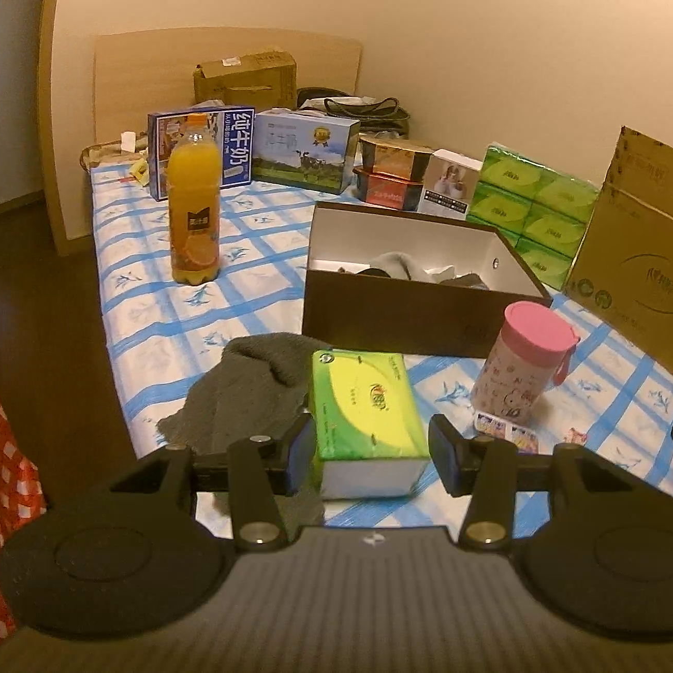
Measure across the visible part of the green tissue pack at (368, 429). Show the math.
True size ≈ 14.7 cm
Edges: (362, 352), (375, 497)
Apparent size = √((375 − 362)² + (497 − 352)²) = 146 px
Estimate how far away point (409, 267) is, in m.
0.636
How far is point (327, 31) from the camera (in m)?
1.537
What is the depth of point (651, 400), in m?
0.542
